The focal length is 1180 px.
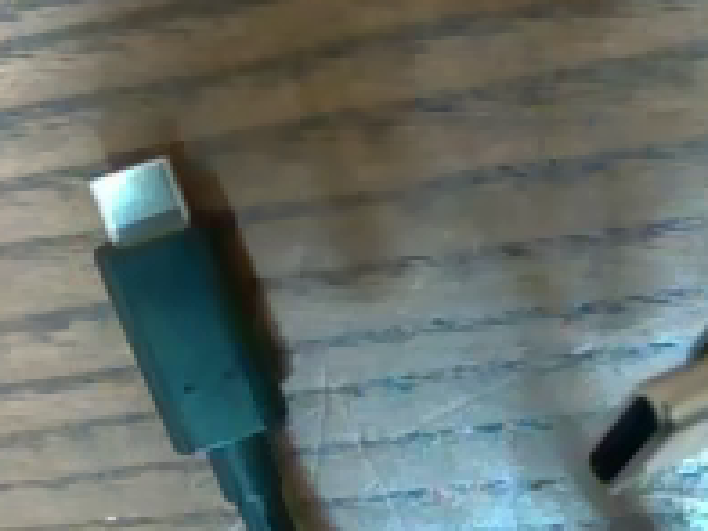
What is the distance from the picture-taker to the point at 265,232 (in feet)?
0.394

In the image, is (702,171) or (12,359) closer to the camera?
(702,171)

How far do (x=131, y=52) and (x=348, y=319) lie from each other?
0.109 feet

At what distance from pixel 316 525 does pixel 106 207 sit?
42 millimetres

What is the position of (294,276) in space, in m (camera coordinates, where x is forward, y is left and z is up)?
(0.121, 0.006, -0.001)

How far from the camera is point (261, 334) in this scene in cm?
12.5

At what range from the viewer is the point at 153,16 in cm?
11.4

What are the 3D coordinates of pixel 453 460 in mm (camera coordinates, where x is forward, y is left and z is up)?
(127, -11, -21)

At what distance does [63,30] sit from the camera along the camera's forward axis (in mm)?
116

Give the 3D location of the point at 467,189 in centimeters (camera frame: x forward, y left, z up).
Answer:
(11.5, -1.1, 0.7)

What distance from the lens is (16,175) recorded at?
4.82 inches

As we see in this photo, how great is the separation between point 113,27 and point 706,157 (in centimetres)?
5.7

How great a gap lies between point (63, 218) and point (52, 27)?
0.019 metres

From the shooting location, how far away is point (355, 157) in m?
0.115

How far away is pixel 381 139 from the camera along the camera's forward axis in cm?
11.4

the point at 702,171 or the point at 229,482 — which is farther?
the point at 229,482

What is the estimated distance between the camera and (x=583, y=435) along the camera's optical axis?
0.403 ft

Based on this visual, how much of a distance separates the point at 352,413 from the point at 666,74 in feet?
0.160

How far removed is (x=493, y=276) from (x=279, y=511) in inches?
1.45

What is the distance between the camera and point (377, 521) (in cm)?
13.2
